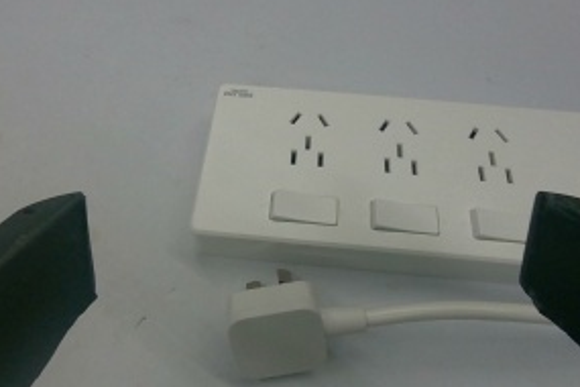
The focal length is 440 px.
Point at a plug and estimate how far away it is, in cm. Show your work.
Pixel: (277, 337)
Opposite edges: (260, 284), (290, 373)
Size in pixels = sqrt((290 - 260)^2 + (373 - 284)^2) = 94 px
Real size: about 3.8 cm
Distance from the camera = focal length * real size / size in pixels = 440 * 3.8 / 94 = 17.8 cm
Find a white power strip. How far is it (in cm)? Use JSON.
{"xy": [359, 182], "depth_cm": 20.3}
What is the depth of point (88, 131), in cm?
24.7
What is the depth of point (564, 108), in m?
0.258
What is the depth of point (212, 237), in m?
0.192
